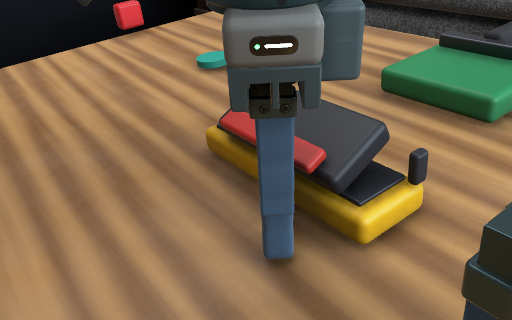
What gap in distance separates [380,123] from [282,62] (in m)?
0.127

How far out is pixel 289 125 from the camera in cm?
22.0

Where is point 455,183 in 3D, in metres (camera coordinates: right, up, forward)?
(0.140, -0.016, 0.328)

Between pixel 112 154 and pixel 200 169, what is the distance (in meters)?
0.094

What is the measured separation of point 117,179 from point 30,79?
1.127ft

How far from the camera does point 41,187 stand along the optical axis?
1.259ft

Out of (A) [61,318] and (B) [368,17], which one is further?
(B) [368,17]

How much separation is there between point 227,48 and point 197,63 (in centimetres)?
42.7

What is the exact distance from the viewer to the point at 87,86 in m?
0.587

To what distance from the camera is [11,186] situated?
1.281 ft

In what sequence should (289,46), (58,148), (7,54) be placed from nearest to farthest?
1. (289,46)
2. (58,148)
3. (7,54)

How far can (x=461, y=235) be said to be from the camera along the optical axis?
0.282 metres

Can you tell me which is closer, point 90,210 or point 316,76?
point 316,76

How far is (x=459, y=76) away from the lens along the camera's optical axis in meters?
0.424

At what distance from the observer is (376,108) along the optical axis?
44.4cm

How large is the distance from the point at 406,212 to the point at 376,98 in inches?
7.71

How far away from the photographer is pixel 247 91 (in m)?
0.196

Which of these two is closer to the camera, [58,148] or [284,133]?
[284,133]

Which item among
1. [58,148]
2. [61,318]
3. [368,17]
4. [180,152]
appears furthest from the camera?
[368,17]

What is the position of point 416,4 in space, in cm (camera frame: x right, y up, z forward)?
(38.0, 36.8, 110.4)

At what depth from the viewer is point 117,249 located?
1.000ft

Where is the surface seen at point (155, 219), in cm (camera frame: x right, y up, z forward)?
(-7.1, -4.2, 32.9)

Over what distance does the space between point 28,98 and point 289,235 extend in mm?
444
